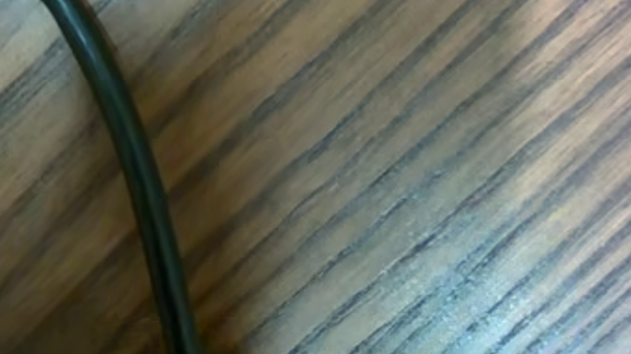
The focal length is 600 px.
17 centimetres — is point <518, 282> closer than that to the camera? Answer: Yes.
